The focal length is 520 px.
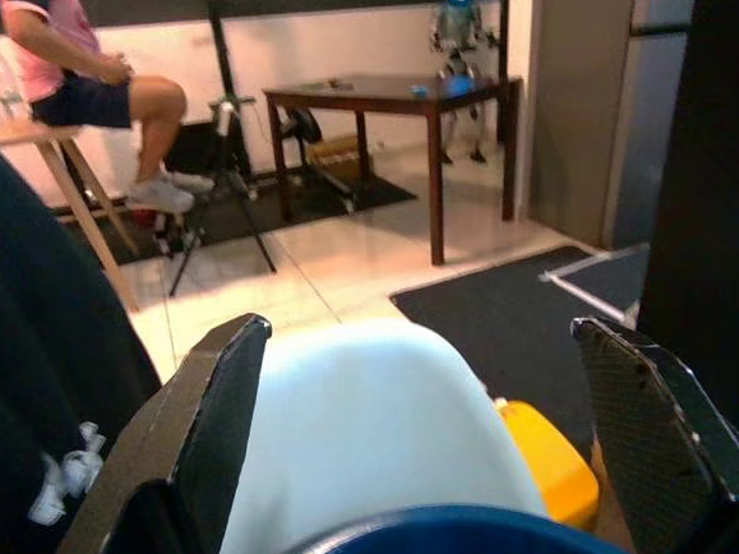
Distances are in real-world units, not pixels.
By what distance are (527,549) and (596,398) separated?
0.263m

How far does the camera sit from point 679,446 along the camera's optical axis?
0.072 m

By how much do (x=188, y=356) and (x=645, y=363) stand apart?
7.5 cm

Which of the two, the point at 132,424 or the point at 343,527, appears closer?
the point at 132,424

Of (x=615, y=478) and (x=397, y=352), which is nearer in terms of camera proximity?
(x=615, y=478)

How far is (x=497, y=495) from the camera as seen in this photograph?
389 millimetres

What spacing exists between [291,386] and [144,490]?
32.1 cm

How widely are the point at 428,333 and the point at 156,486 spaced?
1.135 feet

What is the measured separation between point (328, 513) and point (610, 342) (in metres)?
0.346

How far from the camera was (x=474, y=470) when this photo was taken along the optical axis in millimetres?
395

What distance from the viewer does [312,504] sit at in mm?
388

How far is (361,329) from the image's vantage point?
39.9cm

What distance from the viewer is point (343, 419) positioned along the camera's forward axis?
0.396 metres

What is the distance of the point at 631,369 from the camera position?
0.085 metres

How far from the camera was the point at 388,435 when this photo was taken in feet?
1.317

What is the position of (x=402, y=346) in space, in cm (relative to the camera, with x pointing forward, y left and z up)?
(39.9, -2.6, -5.3)

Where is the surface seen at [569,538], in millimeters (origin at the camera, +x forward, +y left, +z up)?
(307, -119, -155)

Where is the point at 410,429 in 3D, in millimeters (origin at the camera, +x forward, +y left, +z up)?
(402, -32, -117)

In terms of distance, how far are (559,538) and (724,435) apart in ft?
0.918

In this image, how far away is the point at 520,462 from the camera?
0.395 meters
